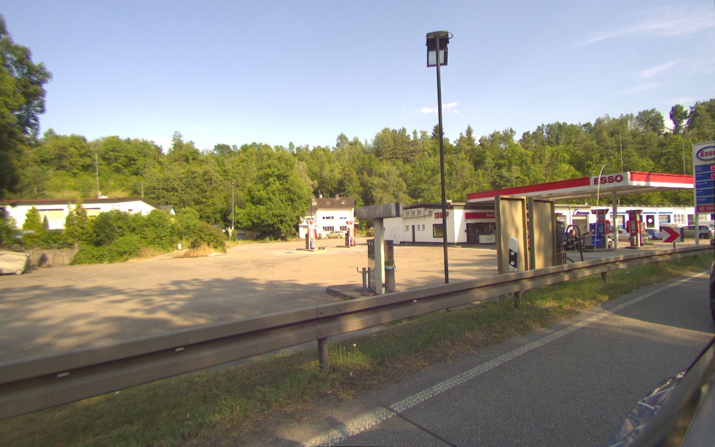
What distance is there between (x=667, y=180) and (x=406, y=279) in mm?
25538

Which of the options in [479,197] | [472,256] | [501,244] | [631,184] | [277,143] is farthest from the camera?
[277,143]

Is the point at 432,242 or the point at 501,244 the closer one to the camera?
the point at 501,244

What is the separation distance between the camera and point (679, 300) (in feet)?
22.8

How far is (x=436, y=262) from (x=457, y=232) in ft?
58.3

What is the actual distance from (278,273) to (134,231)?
34.0 metres

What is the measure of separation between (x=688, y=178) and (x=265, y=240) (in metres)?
55.7

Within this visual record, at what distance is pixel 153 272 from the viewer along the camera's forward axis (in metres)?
18.8

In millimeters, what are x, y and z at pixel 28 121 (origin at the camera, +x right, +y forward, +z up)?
(-21163, 24158, 6168)

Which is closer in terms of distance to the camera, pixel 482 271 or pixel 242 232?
pixel 482 271

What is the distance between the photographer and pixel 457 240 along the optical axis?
37.7 m

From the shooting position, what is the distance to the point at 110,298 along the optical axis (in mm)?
11341

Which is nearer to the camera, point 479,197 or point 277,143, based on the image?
point 479,197

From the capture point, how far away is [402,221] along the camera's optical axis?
46.2 m

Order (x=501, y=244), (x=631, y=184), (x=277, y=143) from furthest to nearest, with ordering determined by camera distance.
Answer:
1. (x=277, y=143)
2. (x=631, y=184)
3. (x=501, y=244)

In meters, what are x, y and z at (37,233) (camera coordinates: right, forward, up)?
(-33.56, 39.33, -1.49)

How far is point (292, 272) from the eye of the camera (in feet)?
57.1

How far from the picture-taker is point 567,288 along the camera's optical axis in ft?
26.0

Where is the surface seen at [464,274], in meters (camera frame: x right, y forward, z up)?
(4.44, 14.69, -2.12)

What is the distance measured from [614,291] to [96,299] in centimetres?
1362

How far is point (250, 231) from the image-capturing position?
75.2m

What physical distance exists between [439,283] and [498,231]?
5.35m

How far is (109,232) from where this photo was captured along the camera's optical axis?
3933cm
